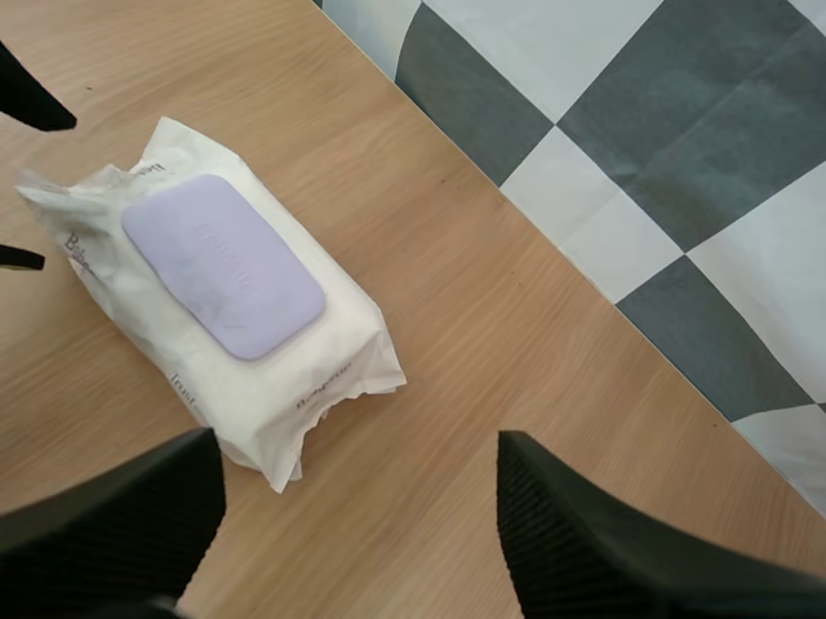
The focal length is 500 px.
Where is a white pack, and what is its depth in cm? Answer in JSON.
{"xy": [262, 405], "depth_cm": 26.5}
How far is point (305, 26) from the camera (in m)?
0.47
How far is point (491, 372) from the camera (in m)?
0.40
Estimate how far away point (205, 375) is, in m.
0.26
